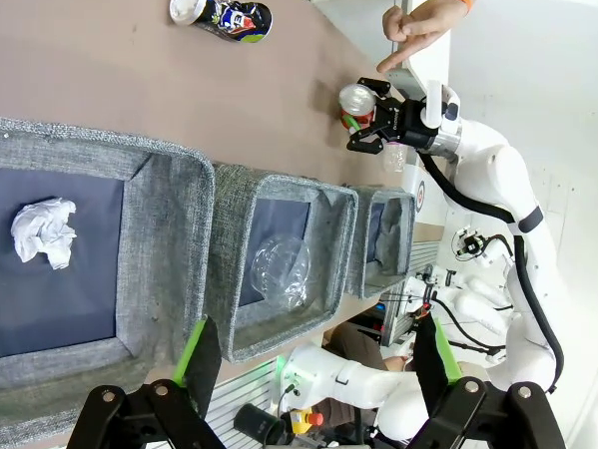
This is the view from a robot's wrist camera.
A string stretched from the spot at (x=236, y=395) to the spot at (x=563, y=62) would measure two hundred eighty-three centimetres.
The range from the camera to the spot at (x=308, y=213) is sixty centimetres.
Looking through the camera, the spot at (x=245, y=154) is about forty-six centimetres away.
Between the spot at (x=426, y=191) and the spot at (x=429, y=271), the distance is fifty-three centimetres.
